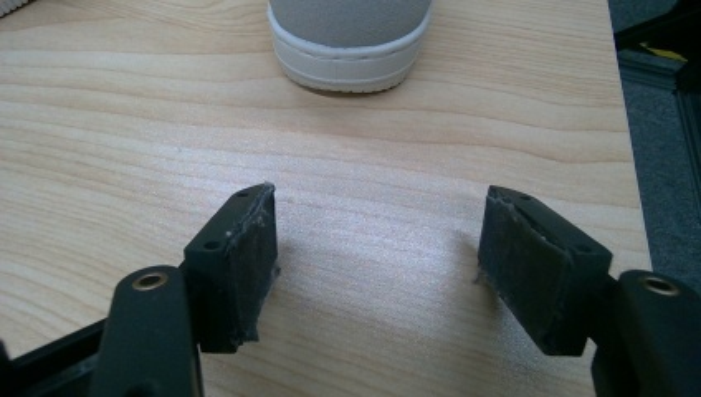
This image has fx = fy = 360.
The shoe near x=352, y=40 has a depth from the camera of 12 cm.
Of the point at x=318, y=205 and the point at x=554, y=57, the one farther from the camera is the point at x=554, y=57.
The camera's distance to the point at x=37, y=70 comes out to 14 cm.
